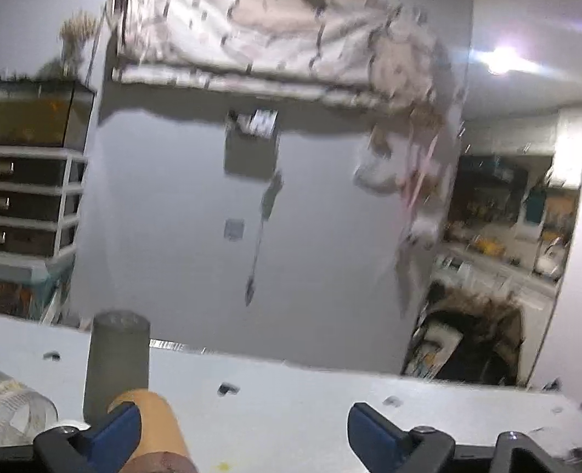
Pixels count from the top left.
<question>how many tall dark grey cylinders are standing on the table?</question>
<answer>just one</answer>
<question>Camera-to-grey cup at pixel (117, 361) range?</question>
<answer>36 centimetres</answer>
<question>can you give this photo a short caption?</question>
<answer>gripper's view across a cluttered room</answer>
<question>Tell me the distance from the viewpoint to the surface at (431, 32).</question>
<answer>114 centimetres</answer>
<question>Of the two, the spot at pixel (158, 454) and the surface at (220, 365), which is closest to the camera?</question>
<answer>the spot at pixel (158, 454)</answer>
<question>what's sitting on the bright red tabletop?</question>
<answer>the tabletop is actually white, not red, and it has a dark grey cylinder and a rounded tan object on it.</answer>
